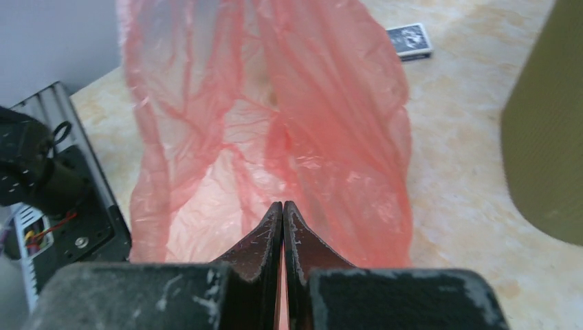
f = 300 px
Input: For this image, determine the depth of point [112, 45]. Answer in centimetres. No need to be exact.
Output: 59 cm.
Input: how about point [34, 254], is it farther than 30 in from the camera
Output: No.
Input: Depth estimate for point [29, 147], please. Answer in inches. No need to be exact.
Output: 13 in.
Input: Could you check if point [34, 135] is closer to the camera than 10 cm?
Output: No.
